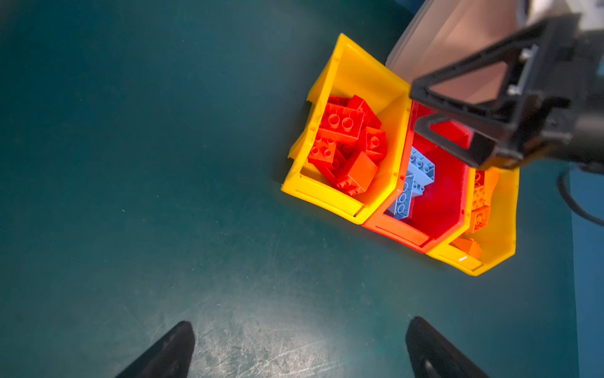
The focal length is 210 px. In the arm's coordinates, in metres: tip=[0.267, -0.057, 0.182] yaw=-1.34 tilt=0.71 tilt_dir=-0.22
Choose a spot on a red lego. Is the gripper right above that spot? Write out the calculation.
Red lego: pixel (355, 175)
Going straight down, the gripper lands at: (245, 272)
Offset right in the image: about 0.118 m
Offset up in the image: about 0.106 m
Image right, in the arm's axes = (cos(yaw), sin(yaw)) = (cos(-1.34), sin(-1.34)) = (0.229, -0.973)
Image up, in the arm's axes = (-sin(yaw), cos(yaw)) = (0.973, 0.229)
Move = offset right * image right + offset up * image up = 0.118 * (0.229, -0.973) + 0.106 * (0.973, 0.229) = (0.130, -0.091) m
New position = tip + move = (0.267, -0.057) + (0.130, -0.091) = (0.397, -0.148) m
Length of the move = sqrt(0.130^2 + (-0.091)^2) = 0.159 m
Lined up (within 0.02 m)? 0.159 >= 0.02, so no
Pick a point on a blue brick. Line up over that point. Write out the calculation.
Blue brick: pixel (420, 167)
Going straight down, the gripper lands at: (245, 272)
Offset right in the image: about 0.243 m
Offset up in the image: about 0.134 m
Image right, in the arm's axes = (cos(yaw), sin(yaw)) = (cos(-1.34), sin(-1.34)) = (0.229, -0.973)
Image up, in the arm's axes = (-sin(yaw), cos(yaw)) = (0.973, 0.229)
Move = offset right * image right + offset up * image up = 0.243 * (0.229, -0.973) + 0.134 * (0.973, 0.229) = (0.186, -0.206) m
New position = tip + move = (0.267, -0.057) + (0.186, -0.206) = (0.453, -0.263) m
Length of the move = sqrt(0.186^2 + (-0.206)^2) = 0.278 m
Lined up before the move (within 0.02 m)? 0.278 >= 0.02, so no
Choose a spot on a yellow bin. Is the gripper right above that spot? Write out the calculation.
Yellow bin: pixel (353, 74)
Going straight down, the gripper lands at: (245, 272)
Offset right in the image: about 0.118 m
Offset up in the image: about 0.229 m
Image right, in the arm's axes = (cos(yaw), sin(yaw)) = (cos(-1.34), sin(-1.34)) = (0.229, -0.973)
Image up, in the arm's axes = (-sin(yaw), cos(yaw)) = (0.973, 0.229)
Move = offset right * image right + offset up * image up = 0.118 * (0.229, -0.973) + 0.229 * (0.973, 0.229) = (0.250, -0.062) m
New position = tip + move = (0.267, -0.057) + (0.250, -0.062) = (0.517, -0.119) m
Length of the move = sqrt(0.250^2 + (-0.062)^2) = 0.258 m
Lined up (within 0.02 m)? 0.258 >= 0.02, so no
